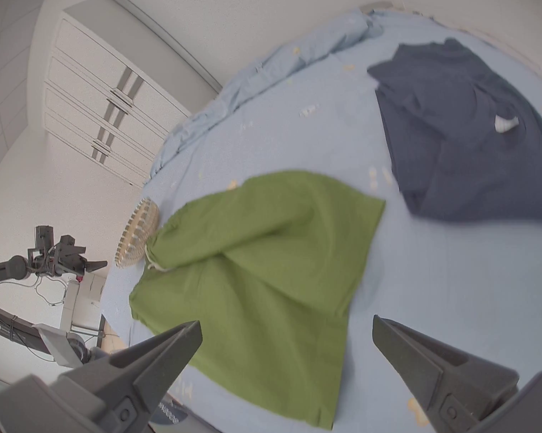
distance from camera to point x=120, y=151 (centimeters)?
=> Approximately 166.2 cm.
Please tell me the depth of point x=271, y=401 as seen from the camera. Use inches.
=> That's 5.1 in.
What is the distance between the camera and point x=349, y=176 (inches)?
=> 9.1 in, roughly.
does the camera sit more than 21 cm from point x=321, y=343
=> no
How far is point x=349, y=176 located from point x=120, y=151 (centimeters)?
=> About 236.0 cm, straight-line.
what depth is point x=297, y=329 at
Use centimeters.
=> About 16.7 cm from the camera.
